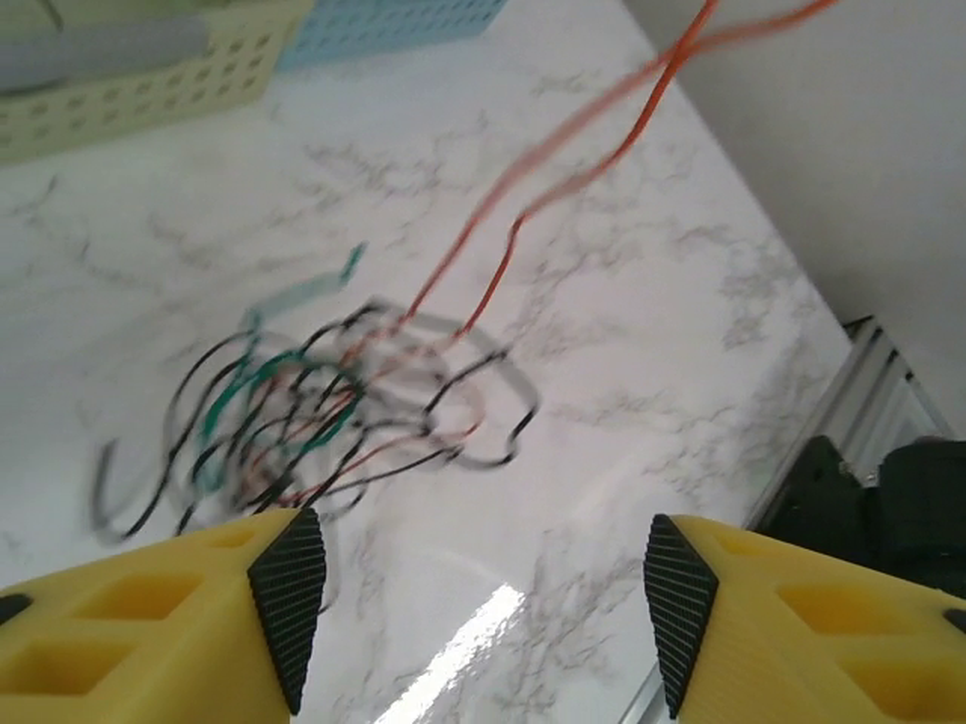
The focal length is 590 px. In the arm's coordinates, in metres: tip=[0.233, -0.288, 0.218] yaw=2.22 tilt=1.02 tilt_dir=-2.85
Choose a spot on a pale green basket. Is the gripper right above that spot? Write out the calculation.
Pale green basket: at (71, 113)
Going straight down, the gripper lands at: (256, 588)
Error right in the picture ≈ -0.115 m
Error up in the picture ≈ 0.186 m
Picture right, in the arm's axes = (cos(yaw), sin(yaw)) = (cos(2.22), sin(2.22)) = (-0.605, 0.797)
Picture up, in the arm's axes = (-sin(yaw), cos(yaw)) = (-0.797, -0.605)
Move = error right × picture right + error up × picture up = -0.115 × (-0.605, 0.797) + 0.186 × (-0.797, -0.605) = (-0.079, -0.204) m
Target = tip + move = (0.233, -0.288) + (-0.079, -0.204) = (0.154, -0.492) m
Length of the move = √((-0.079)² + (-0.204)²) = 0.219 m
Lined up (within 0.02 m)? 0.219 ≥ 0.02, so no
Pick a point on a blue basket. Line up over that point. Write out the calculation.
Blue basket: at (343, 29)
Going straight down, the gripper lands at: (256, 588)
Error right in the picture ≈ -0.009 m (measured in the arm's xy plane; from this camera angle, the point appears right of the landing spot)
Error up in the picture ≈ 0.304 m
Picture right, in the arm's axes = (cos(yaw), sin(yaw)) = (cos(2.22), sin(2.22)) = (-0.605, 0.797)
Picture up, in the arm's axes = (-sin(yaw), cos(yaw)) = (-0.797, -0.605)
Move = error right × picture right + error up × picture up = -0.009 × (-0.605, 0.797) + 0.304 × (-0.797, -0.605) = (-0.237, -0.191) m
Target = tip + move = (0.233, -0.288) + (-0.237, -0.191) = (-0.004, -0.479) m
Length of the move = √((-0.237)² + (-0.191)²) = 0.304 m
Lined up before moving (within 0.02 m)? 0.304 ≥ 0.02, so no
